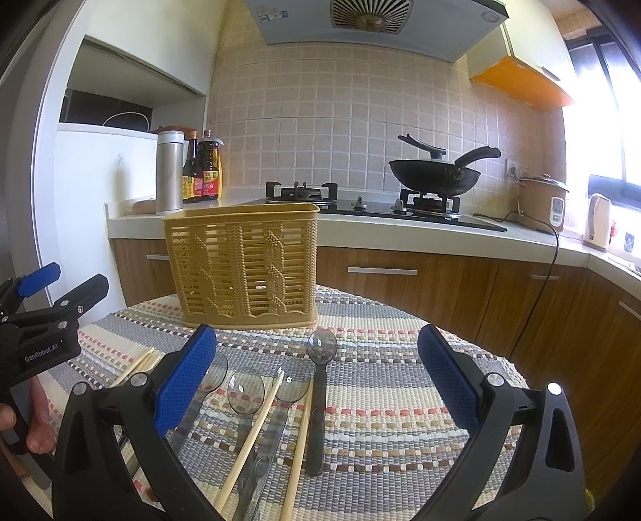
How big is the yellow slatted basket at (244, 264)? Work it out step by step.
Real span ≈ 16.4 cm
Opposite edges: (240, 205), (247, 330)
Span in the image = √((247 − 240)² + (330 − 205)²) = 125 px
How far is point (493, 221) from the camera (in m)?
0.771
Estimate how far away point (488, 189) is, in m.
0.961
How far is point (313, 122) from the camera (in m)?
0.928
